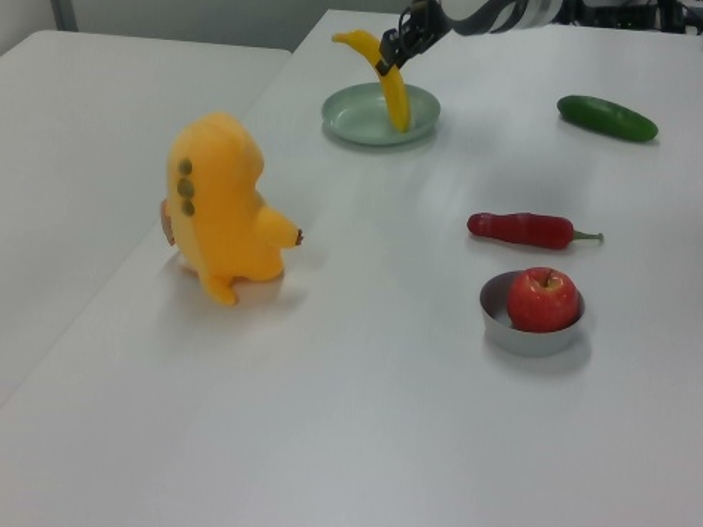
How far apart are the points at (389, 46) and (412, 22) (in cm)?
5.1
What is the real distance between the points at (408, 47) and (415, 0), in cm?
7.8
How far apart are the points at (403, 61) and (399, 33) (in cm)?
10.2
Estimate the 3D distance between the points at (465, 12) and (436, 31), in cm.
20.0
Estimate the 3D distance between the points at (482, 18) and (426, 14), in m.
0.20
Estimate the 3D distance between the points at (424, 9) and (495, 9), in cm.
21.3
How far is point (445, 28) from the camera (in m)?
1.35
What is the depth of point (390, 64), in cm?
144.6
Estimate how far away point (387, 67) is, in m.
1.45
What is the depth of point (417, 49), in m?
1.44
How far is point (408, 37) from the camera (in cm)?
138.0
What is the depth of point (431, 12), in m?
1.33
